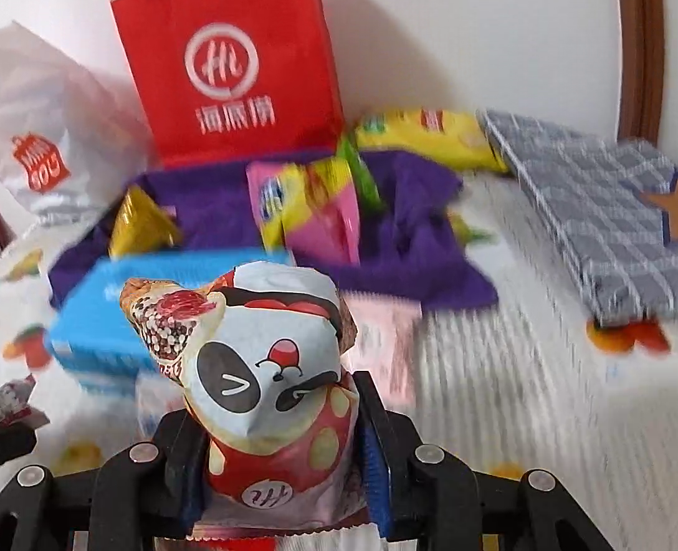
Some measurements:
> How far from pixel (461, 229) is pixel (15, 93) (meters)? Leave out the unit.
0.52
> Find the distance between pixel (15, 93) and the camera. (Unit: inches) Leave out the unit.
12
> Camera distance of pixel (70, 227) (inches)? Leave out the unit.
17
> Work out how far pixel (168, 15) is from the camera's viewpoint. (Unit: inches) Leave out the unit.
12
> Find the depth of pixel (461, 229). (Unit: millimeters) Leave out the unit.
324
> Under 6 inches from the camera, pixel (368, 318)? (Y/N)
N
